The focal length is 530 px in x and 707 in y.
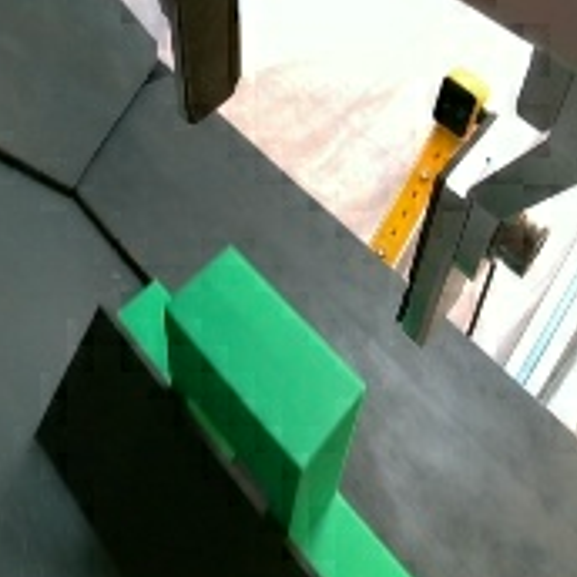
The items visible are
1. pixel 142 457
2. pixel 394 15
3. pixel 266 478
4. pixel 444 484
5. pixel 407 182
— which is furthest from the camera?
pixel 394 15

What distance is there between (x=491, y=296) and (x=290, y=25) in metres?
0.36

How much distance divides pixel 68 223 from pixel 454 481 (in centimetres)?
36.4

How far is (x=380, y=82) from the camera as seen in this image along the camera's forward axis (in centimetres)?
65.4

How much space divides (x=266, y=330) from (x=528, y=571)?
31.9cm

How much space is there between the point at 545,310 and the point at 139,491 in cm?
46.5

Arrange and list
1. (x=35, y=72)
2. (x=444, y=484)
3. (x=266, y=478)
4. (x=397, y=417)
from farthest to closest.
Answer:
1. (x=35, y=72)
2. (x=397, y=417)
3. (x=444, y=484)
4. (x=266, y=478)

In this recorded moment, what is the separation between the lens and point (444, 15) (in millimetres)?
643

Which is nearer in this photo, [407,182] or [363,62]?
[407,182]

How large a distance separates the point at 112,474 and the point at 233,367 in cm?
6.6

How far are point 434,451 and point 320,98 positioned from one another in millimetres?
378

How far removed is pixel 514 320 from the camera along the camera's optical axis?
1.921 feet

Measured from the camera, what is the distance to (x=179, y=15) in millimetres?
139

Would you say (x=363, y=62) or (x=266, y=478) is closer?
(x=266, y=478)

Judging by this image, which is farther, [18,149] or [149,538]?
[18,149]

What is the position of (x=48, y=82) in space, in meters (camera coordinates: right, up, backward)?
(-0.229, 0.148, -0.492)

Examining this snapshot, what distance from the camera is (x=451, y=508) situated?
15.89 inches

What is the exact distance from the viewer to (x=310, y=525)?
18.9 centimetres

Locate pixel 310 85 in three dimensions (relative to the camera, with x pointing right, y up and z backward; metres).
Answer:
(0.028, 0.195, -0.675)

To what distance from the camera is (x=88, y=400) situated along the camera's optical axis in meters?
0.20

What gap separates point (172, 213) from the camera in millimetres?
530

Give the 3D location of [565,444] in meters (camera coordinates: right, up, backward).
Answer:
(0.235, -0.100, -0.450)

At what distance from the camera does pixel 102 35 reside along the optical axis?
0.57m
